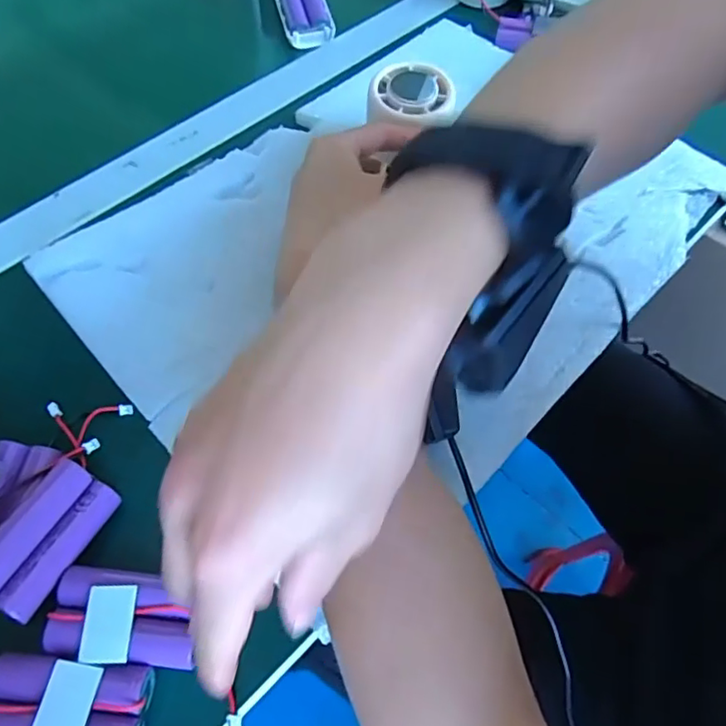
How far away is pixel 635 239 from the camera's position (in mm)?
372

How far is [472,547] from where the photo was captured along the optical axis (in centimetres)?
25.7

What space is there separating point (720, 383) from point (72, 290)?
1015 mm

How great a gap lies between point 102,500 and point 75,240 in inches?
6.82

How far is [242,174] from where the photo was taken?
0.397 metres

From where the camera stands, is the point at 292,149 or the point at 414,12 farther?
the point at 414,12

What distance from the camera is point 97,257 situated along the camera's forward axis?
0.350 meters

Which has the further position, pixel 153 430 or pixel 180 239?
pixel 180 239

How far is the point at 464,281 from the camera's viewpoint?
0.175 meters

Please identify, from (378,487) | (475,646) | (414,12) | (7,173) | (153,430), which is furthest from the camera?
(7,173)

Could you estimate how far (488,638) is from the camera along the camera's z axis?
0.232 metres

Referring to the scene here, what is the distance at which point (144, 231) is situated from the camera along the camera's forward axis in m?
0.364

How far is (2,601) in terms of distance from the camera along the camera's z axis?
0.242 m

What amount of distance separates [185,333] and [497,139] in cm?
21.6

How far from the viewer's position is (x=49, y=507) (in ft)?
0.868

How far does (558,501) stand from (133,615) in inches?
35.56

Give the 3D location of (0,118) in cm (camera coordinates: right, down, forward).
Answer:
(-53.6, -36.1, 80.9)

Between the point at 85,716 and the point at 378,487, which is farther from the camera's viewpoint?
the point at 85,716

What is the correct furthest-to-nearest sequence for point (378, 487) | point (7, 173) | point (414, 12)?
point (7, 173) → point (414, 12) → point (378, 487)

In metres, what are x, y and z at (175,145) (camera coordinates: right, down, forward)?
(-0.144, -0.167, 0.427)

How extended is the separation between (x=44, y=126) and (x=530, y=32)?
746 millimetres

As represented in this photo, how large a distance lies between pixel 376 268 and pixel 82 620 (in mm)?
206

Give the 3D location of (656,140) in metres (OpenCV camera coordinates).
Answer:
(0.122, -0.094, 0.243)
